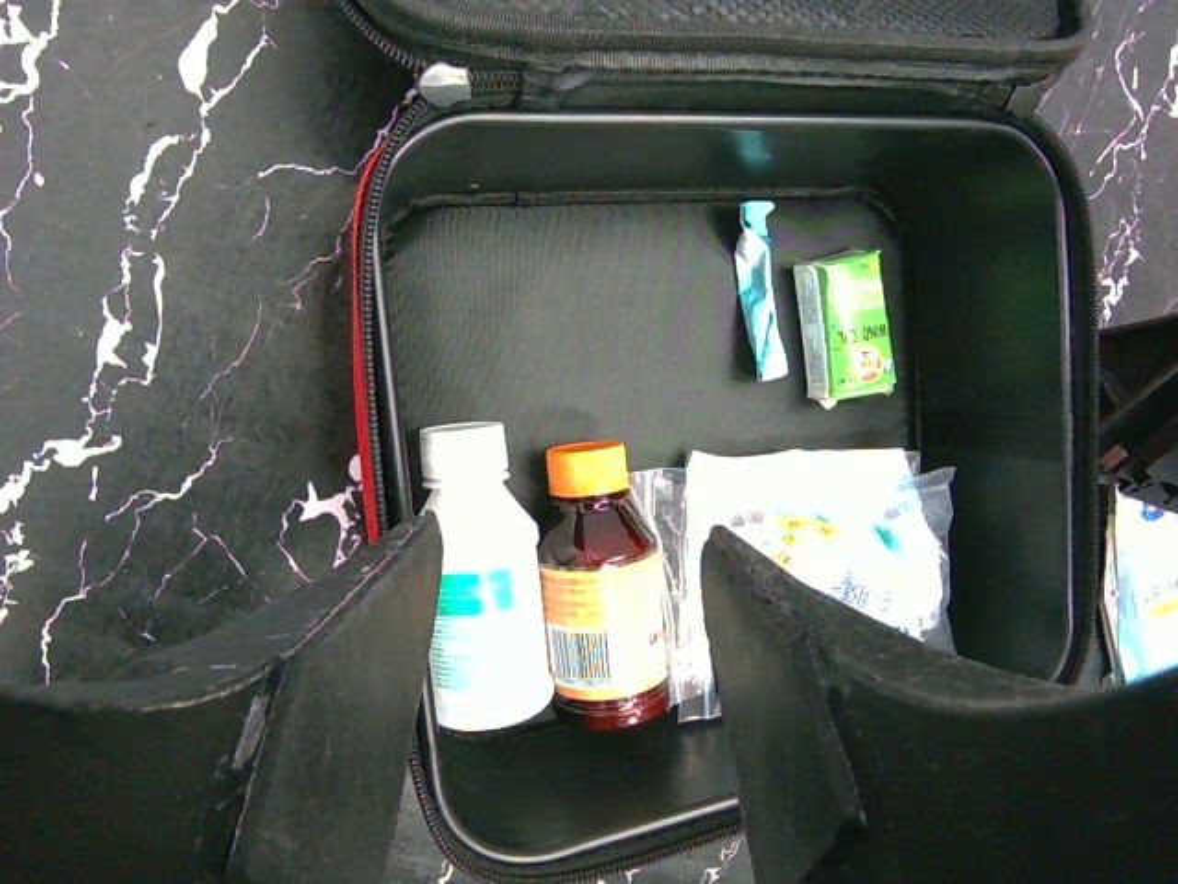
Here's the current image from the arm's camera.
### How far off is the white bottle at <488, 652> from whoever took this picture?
235 millimetres

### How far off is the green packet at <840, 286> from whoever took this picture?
289 millimetres

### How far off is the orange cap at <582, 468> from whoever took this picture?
250 millimetres

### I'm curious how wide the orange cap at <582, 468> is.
27 millimetres

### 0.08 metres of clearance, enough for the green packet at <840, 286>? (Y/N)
Y

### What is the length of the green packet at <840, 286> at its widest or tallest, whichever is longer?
57 millimetres

